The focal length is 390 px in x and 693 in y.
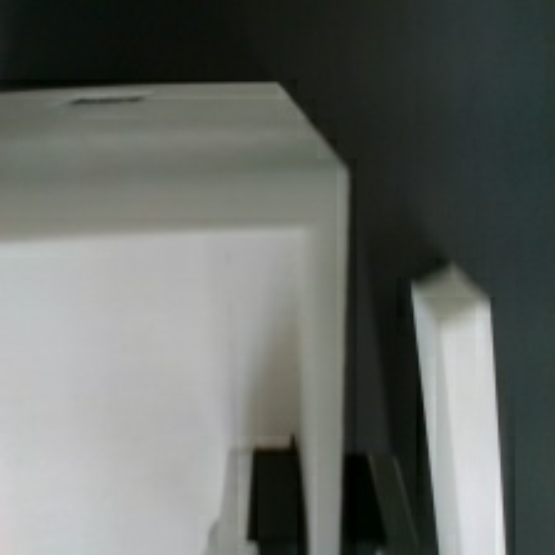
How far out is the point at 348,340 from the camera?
188 mm

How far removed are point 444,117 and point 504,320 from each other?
67mm

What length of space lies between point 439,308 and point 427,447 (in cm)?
6.2

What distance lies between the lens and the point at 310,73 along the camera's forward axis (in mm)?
166

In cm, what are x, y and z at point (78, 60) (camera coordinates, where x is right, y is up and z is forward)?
(-8.1, 4.8, 15.7)

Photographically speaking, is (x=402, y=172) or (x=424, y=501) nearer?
(x=402, y=172)

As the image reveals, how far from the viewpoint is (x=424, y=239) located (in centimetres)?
18.3

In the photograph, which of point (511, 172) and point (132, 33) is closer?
point (132, 33)

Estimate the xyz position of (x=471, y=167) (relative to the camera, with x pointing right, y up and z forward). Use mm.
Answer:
(87, 27, 179)

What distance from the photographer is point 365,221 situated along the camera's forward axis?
7.04 inches

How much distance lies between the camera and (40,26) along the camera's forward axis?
6.05 inches

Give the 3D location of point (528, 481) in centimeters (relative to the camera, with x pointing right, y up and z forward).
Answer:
(13.4, -6.4, 21.2)

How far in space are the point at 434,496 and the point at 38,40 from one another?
8.59 inches

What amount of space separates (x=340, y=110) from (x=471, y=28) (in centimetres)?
5.9

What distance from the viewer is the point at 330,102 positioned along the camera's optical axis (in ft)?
0.553

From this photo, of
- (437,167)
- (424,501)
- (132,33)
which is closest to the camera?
(132,33)

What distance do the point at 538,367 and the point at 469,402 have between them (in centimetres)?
6.2

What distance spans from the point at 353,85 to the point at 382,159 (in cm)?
2.3

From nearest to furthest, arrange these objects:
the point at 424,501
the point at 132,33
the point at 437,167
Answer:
the point at 132,33
the point at 437,167
the point at 424,501

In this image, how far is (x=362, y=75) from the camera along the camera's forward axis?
168 mm

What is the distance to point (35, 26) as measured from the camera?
0.153m

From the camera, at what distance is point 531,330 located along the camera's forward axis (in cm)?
19.6

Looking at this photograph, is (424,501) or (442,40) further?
(424,501)
